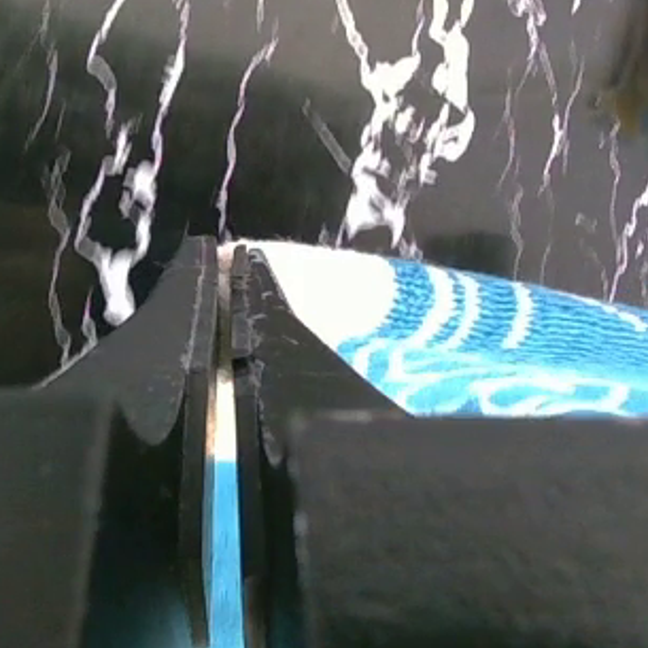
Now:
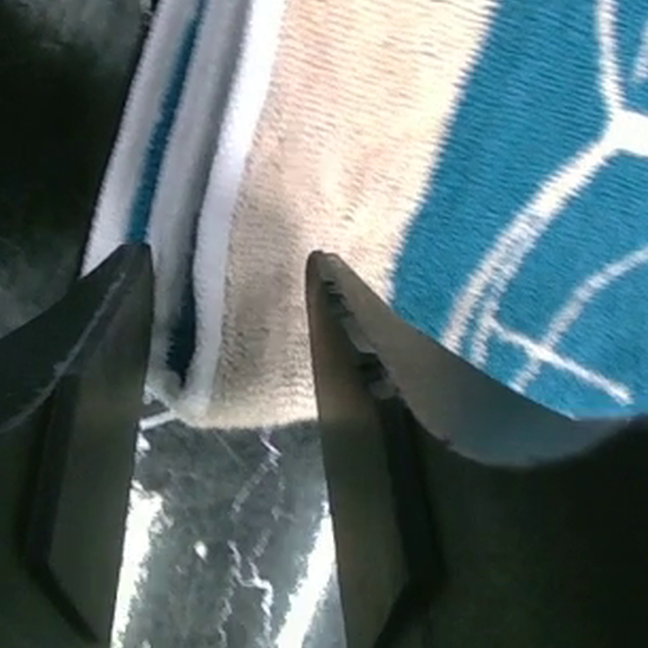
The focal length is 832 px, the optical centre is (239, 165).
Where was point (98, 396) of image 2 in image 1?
on the gripper
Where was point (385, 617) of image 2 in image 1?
on the gripper
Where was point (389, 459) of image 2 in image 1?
on the gripper
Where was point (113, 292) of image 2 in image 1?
on the gripper
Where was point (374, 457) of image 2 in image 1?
on the gripper
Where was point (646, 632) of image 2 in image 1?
on the gripper
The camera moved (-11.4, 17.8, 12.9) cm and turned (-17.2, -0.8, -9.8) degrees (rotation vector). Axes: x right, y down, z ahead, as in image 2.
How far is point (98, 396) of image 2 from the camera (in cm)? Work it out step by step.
Match in image 1: it moves with the camera, so can't triangulate
Depth by eye ≈ 9.9 cm
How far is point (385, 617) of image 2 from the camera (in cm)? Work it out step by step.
Match in image 1: it moves with the camera, so can't triangulate
Depth by eye ≈ 7.4 cm
